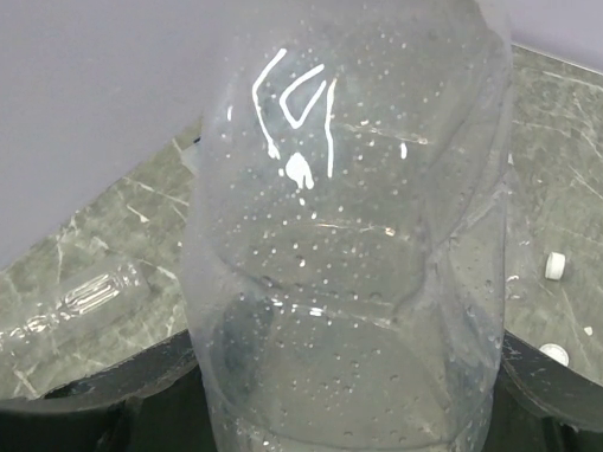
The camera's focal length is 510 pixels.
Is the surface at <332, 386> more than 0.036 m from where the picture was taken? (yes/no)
yes

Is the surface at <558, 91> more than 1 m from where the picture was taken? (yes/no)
no

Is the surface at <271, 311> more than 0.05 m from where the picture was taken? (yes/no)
yes

